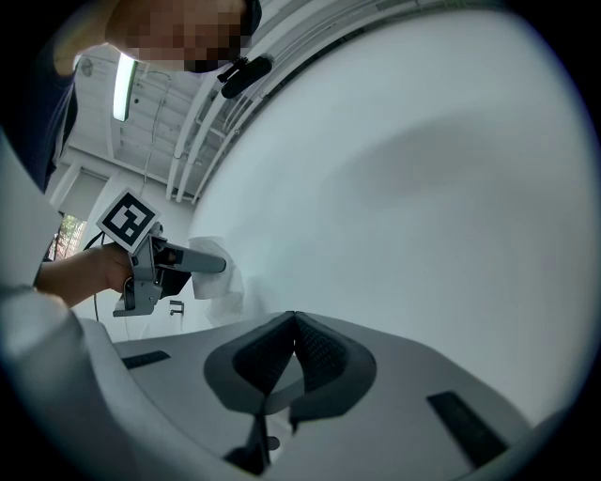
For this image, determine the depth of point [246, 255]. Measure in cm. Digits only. 31.8
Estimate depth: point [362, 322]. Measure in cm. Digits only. 12.7
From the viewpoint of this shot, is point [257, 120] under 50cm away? nope
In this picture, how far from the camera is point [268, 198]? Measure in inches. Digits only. 12.6
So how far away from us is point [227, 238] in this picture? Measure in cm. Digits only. 43.5
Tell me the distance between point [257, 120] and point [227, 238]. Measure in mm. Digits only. 901
